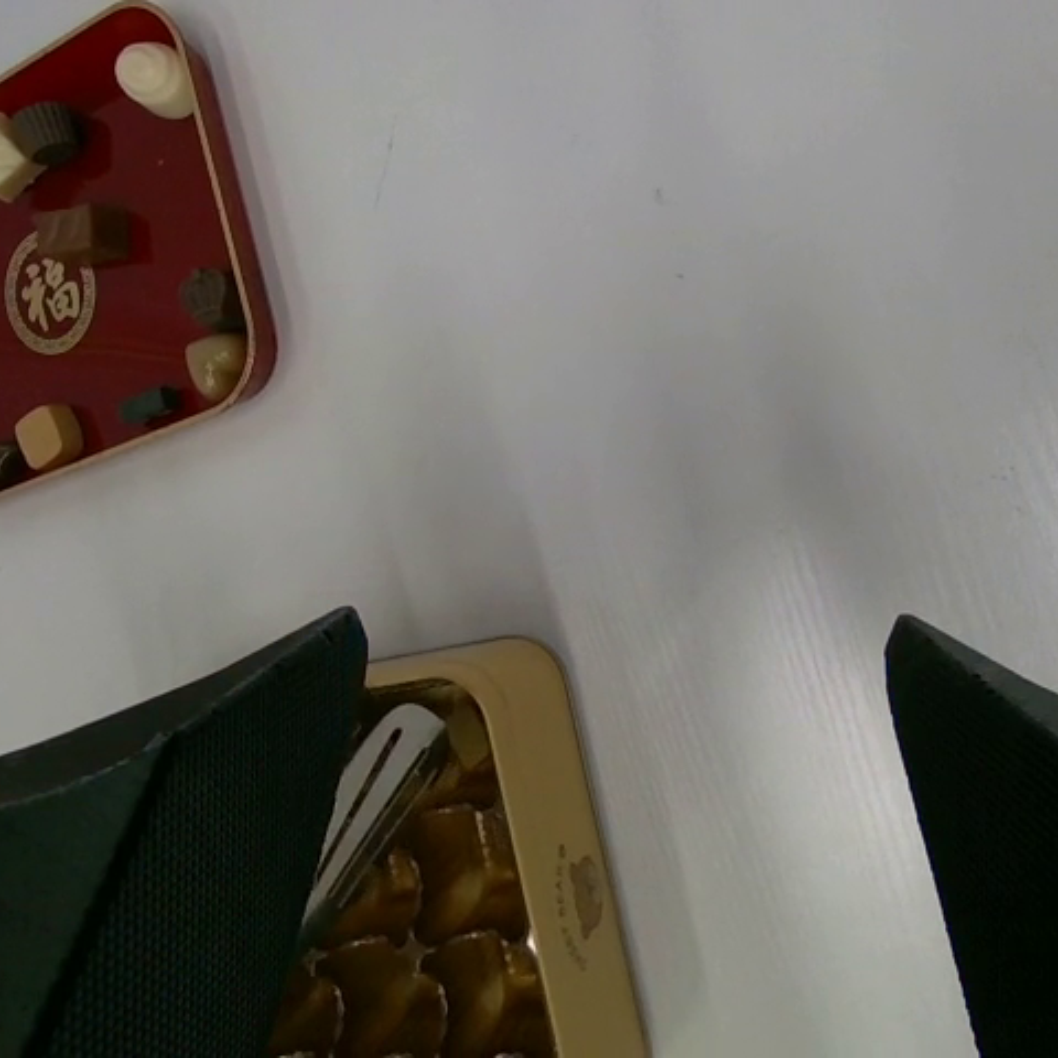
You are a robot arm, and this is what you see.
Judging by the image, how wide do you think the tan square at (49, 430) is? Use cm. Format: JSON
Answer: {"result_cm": 2.8}
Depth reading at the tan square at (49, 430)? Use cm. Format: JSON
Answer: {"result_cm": 37.2}
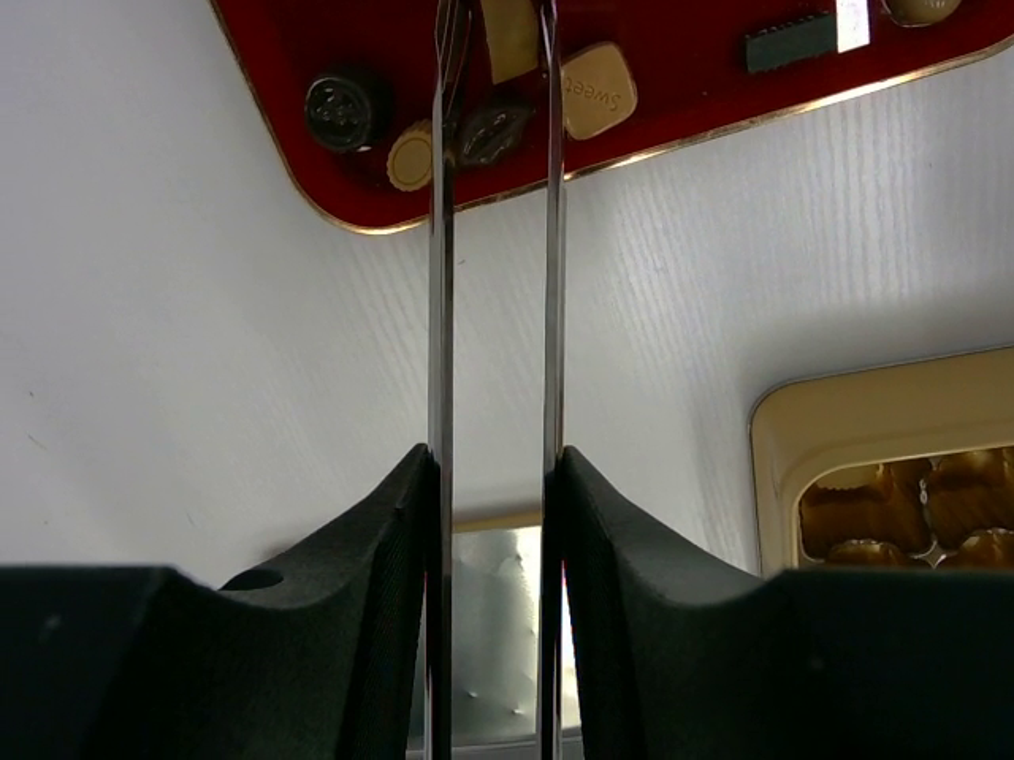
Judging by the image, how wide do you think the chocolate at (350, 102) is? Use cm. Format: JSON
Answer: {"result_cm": 2.8}
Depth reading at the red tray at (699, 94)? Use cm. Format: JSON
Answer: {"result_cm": 20.1}
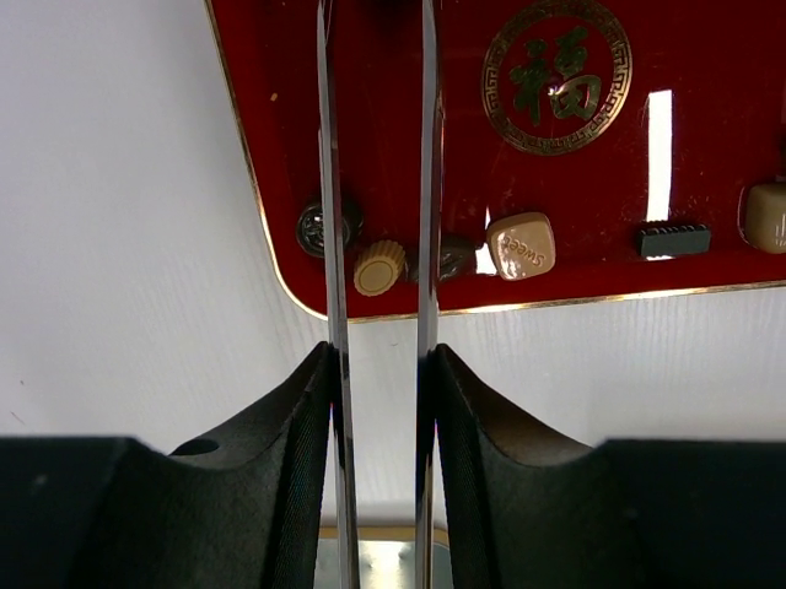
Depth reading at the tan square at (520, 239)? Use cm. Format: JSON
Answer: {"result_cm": 19.5}
